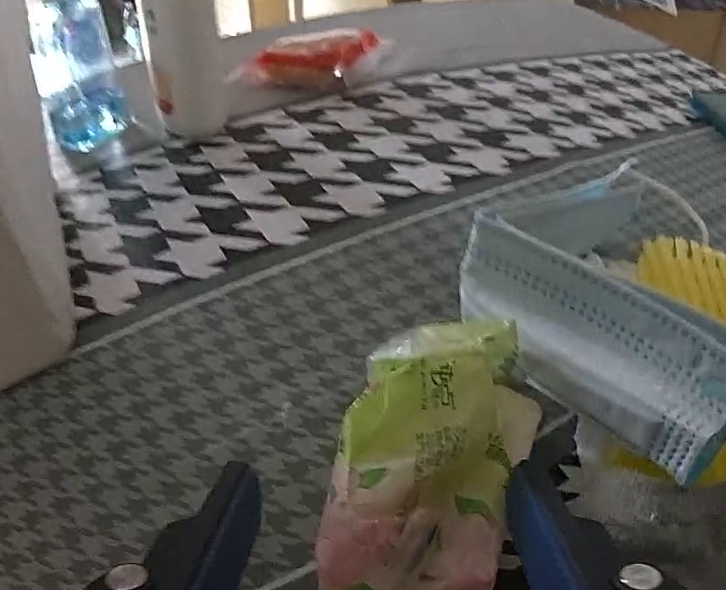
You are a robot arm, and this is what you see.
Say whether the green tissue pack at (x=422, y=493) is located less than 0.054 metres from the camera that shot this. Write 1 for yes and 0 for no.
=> 0
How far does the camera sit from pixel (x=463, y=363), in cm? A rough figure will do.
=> Its depth is about 12 centimetres.
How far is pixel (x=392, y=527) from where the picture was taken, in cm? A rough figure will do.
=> Its depth is about 10 centimetres.
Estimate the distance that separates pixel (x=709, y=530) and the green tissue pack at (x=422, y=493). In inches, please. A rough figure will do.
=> About 3 inches apart.
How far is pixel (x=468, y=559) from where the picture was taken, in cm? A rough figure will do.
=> It's 11 centimetres away.
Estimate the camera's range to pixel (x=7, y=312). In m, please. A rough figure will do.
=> Roughly 0.14 metres from the viewpoint.
